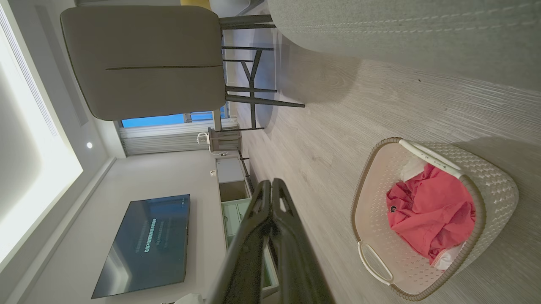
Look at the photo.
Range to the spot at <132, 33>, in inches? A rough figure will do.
That's 29 in.
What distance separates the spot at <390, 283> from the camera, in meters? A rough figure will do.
It's 0.42 m away.
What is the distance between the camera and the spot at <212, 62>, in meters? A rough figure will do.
The camera is 0.89 m from the spot at <212, 62>.
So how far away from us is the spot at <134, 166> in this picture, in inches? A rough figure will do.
134 in or so.
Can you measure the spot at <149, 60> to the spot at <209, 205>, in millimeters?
About 2162 mm.
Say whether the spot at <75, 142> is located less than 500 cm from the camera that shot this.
Yes
